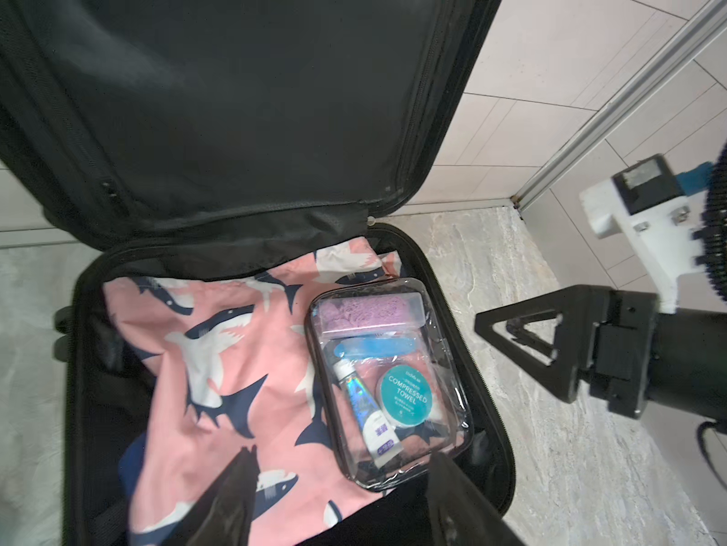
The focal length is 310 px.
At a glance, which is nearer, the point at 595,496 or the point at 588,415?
the point at 595,496

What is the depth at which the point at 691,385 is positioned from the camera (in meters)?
0.15

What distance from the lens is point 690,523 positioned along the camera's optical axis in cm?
48.6

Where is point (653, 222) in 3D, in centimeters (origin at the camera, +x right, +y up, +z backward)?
(16.8, 2.7, -19.1)

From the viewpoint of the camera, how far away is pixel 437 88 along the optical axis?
0.33 meters

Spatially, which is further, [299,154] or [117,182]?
[299,154]

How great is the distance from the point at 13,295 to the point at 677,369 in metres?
0.57

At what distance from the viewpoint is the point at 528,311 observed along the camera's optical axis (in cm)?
20.9

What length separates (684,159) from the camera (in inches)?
21.02

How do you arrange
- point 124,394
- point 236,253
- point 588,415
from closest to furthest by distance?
point 124,394 < point 236,253 < point 588,415

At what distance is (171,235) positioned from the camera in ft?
0.97

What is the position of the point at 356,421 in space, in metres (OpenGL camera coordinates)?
(-0.009, -0.139, -0.299)

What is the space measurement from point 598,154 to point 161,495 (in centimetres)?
81.7

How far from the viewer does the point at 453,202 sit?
0.66 metres

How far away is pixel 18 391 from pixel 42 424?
41 mm

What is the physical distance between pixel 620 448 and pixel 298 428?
0.54 meters

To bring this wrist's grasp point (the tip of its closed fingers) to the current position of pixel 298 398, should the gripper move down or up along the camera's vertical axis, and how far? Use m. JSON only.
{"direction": "down", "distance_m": 0.059}

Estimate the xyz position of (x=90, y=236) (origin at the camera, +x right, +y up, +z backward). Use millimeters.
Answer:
(-251, 31, -265)

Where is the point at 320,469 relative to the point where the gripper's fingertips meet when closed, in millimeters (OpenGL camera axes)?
(-33, -115, -181)

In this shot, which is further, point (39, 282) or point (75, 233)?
point (39, 282)

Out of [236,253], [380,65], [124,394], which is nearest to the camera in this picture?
[124,394]

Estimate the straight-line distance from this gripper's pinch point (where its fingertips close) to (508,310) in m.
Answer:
0.17

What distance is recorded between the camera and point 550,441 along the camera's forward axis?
466 millimetres

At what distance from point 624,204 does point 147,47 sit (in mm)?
327

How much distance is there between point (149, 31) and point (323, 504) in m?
0.36

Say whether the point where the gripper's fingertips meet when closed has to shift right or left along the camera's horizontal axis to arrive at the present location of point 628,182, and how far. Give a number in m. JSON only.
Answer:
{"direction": "right", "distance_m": 0.170}

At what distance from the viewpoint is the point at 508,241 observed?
65.0 centimetres
